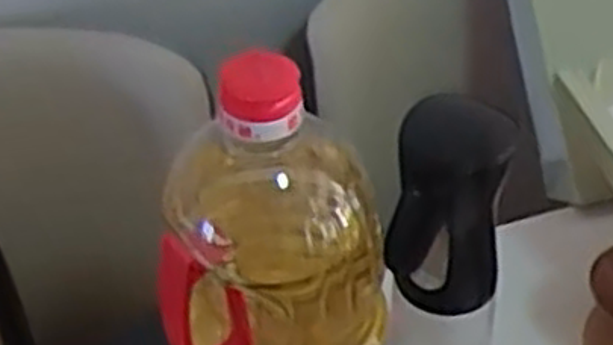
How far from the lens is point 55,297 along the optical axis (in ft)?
3.19

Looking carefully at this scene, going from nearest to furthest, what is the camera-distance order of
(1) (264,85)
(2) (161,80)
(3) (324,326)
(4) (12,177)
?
1. (1) (264,85)
2. (3) (324,326)
3. (2) (161,80)
4. (4) (12,177)

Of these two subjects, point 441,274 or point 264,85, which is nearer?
point 264,85

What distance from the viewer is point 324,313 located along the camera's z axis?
1.635ft

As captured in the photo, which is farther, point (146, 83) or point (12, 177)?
point (12, 177)

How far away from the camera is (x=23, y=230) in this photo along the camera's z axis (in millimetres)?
957

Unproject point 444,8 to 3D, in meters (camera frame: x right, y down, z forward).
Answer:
(0.117, -0.140, 0.872)

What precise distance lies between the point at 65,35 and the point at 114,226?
0.20 m

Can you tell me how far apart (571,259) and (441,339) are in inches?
8.67

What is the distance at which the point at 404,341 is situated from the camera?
22.24 inches

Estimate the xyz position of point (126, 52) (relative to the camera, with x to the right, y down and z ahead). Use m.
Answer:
(-0.143, -0.096, 0.818)

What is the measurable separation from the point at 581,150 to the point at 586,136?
0.082 feet

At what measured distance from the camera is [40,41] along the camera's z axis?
2.710ft

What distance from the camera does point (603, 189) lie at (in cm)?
73.2

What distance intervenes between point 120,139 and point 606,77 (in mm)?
416

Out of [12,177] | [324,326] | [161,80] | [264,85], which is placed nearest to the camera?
[264,85]

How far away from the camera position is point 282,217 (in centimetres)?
51.6

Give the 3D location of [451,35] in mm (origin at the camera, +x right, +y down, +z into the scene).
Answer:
(126, -119, 891)

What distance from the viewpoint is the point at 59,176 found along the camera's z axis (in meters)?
0.92

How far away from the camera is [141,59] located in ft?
2.69

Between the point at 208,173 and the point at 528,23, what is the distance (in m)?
0.37

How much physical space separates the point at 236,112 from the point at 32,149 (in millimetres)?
530

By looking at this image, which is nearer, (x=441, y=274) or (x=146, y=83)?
(x=441, y=274)
